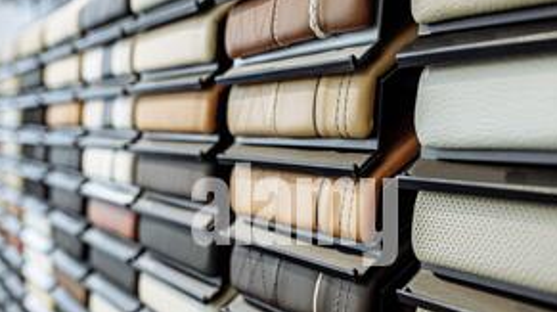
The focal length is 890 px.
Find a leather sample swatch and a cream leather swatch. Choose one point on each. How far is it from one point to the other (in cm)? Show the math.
Leather sample swatch: at (318, 196), depth ~ 81.5 cm
Cream leather swatch: at (314, 102), depth ~ 80.7 cm
Difference across the image ~ 8.4 cm
Depth difference = 81.5 - 80.7 = 0.8 cm
Total distance = sqrt(difference across the image**2 + depth difference**2) = sqrt(8.4**2 + 0.8**2) = 8.4 cm
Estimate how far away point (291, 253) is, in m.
0.841
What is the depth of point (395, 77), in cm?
76.3
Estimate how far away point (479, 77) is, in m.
0.673
